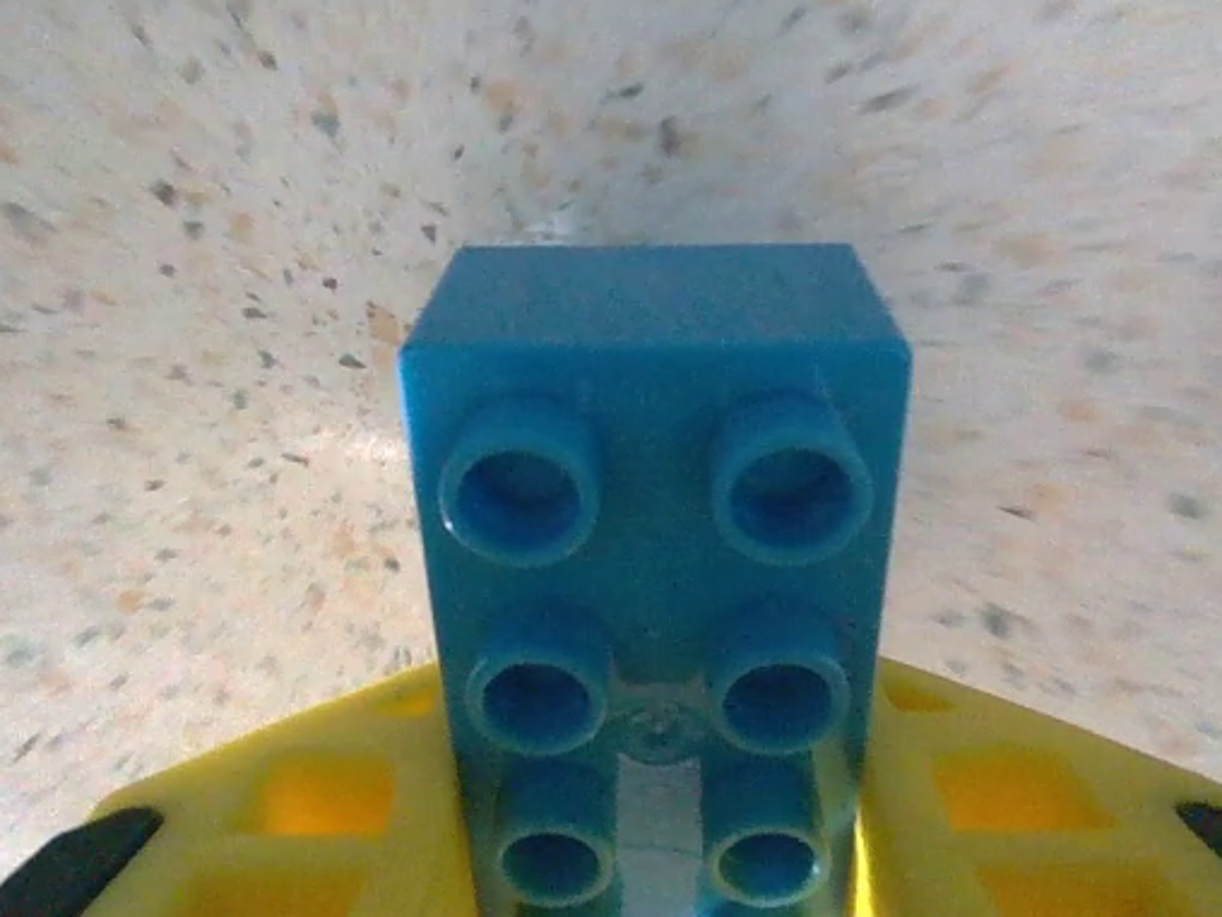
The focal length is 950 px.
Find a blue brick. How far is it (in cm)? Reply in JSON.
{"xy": [657, 429], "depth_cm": 5.9}
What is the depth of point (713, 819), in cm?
6.9
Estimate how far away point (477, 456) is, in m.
0.06
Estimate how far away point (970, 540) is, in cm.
11.4
